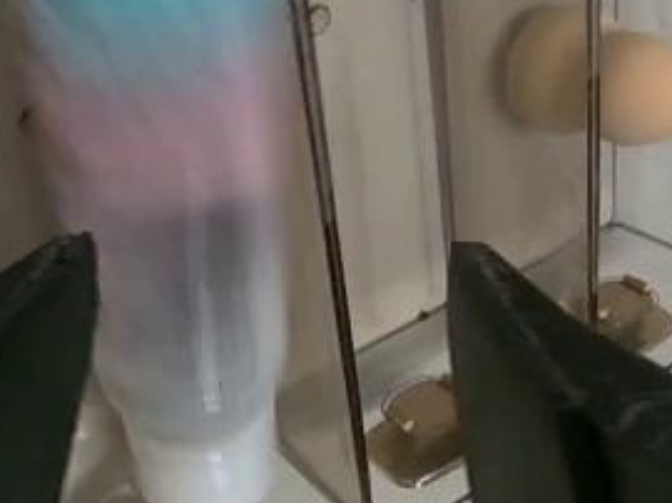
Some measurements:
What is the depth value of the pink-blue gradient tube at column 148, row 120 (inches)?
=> 7.3 inches, roughly.
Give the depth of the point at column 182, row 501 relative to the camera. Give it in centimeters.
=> About 23.9 centimeters.
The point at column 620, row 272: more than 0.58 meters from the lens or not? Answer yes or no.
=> no
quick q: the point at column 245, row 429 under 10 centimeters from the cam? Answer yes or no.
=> no
